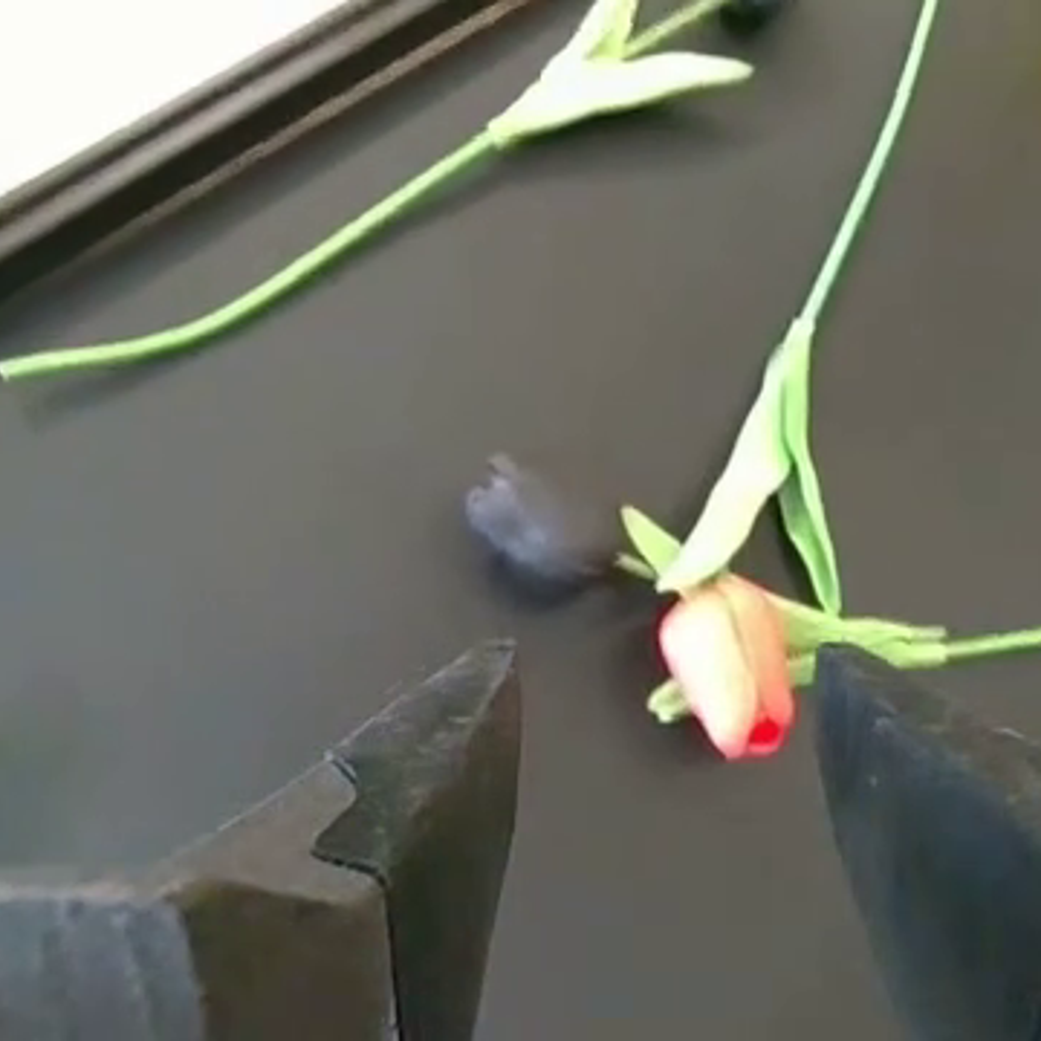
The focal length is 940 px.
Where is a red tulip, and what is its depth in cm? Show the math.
Position in the image: (730, 666)
Endpoints: (711, 585), (745, 755)
Size in pixels = √((745 - 711)² + (755 - 585)²) = 173 px
Actual size ≈ 4.7 cm
Depth = focal length · actual size / size in pixels = 940 · 4.7 / 173 = 25.5 cm
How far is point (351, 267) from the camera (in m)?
0.31
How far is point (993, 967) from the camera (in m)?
0.07
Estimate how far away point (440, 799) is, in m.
0.07
